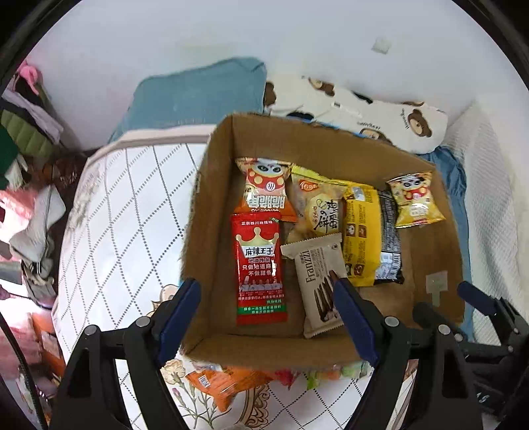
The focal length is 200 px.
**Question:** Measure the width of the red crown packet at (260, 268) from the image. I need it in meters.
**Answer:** 0.053

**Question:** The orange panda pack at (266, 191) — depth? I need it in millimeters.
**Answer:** 245

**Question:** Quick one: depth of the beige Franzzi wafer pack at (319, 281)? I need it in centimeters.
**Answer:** 22.2

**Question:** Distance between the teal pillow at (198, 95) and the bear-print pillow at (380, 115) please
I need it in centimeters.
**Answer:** 86.2

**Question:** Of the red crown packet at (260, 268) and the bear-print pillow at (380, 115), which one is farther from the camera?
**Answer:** bear-print pillow

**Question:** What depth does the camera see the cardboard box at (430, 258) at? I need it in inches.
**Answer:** 9.5

